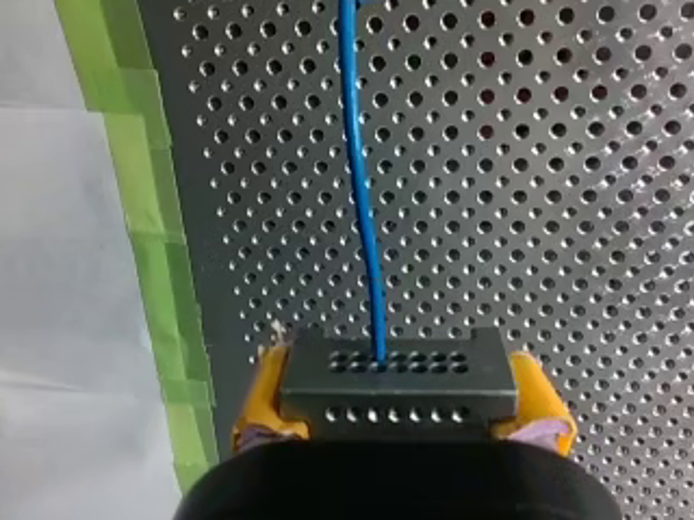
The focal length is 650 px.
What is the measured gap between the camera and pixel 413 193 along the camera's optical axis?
0.402m

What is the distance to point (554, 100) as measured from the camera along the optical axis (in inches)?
14.12

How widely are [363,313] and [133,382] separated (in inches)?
8.23

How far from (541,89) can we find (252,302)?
242mm

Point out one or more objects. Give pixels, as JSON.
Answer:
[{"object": "blue cable", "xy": [361, 185]}, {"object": "dark block connector", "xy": [397, 375]}]

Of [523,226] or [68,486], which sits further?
[68,486]

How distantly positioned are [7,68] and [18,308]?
0.199 metres

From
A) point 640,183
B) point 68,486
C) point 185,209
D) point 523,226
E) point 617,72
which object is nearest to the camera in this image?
point 617,72

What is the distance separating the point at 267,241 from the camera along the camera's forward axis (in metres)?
0.440

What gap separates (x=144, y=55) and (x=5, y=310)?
263 mm

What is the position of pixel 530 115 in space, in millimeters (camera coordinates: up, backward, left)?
(81, -365, -103)

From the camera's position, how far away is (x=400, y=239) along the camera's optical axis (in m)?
0.420

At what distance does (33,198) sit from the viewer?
1.535 feet

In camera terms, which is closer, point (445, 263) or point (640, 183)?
point (640, 183)

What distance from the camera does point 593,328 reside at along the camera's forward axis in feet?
1.388

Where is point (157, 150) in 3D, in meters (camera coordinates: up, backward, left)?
(0.069, -0.423, 0.119)

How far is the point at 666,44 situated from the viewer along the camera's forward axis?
33.3cm

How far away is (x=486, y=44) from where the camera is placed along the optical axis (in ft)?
1.155
